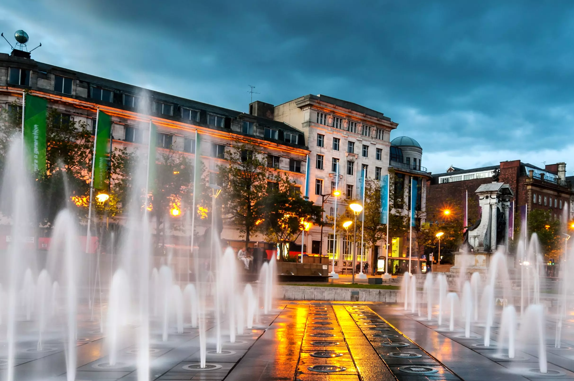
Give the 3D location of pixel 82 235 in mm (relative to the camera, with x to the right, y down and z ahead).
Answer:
(-19039, 4182, 52454)

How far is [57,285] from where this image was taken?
29.7 meters

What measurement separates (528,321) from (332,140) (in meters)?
58.4

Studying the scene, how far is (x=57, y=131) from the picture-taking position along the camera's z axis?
41377mm

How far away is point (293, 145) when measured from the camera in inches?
2836

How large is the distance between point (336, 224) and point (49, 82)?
32545 mm

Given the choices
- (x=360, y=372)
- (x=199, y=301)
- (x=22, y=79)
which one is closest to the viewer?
(x=360, y=372)

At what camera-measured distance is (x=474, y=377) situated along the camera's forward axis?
29.7 feet

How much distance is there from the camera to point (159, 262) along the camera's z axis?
45.3 m

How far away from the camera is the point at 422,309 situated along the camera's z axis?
939 inches

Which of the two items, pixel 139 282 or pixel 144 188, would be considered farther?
pixel 144 188

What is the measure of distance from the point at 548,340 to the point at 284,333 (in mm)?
6545

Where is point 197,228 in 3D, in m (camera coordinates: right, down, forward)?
(-9.59, 4.13, 60.94)

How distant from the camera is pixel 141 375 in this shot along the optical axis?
7.17m

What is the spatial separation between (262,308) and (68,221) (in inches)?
336

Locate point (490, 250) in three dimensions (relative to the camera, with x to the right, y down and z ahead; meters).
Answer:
(16.32, 4.86, 45.94)

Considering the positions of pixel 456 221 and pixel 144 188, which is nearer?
pixel 144 188

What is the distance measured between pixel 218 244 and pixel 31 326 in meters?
28.1

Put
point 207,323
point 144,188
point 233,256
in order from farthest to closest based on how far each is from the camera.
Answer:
point 144,188 > point 233,256 > point 207,323

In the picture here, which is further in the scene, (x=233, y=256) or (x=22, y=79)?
(x=22, y=79)

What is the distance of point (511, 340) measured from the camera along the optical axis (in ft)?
38.4

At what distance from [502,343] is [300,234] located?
5252 centimetres

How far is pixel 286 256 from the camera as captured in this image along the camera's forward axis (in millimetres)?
53904
